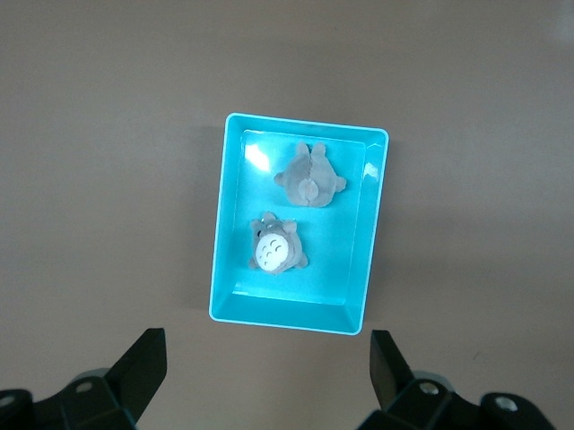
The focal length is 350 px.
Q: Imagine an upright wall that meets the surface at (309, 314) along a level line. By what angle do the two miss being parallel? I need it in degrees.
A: 4
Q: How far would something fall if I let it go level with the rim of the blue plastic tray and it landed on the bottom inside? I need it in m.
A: 0.096
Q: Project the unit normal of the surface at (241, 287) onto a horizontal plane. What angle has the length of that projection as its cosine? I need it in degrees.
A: 87
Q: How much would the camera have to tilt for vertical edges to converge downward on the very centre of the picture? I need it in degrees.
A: 6
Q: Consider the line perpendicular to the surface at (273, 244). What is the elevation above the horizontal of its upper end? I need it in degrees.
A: 76
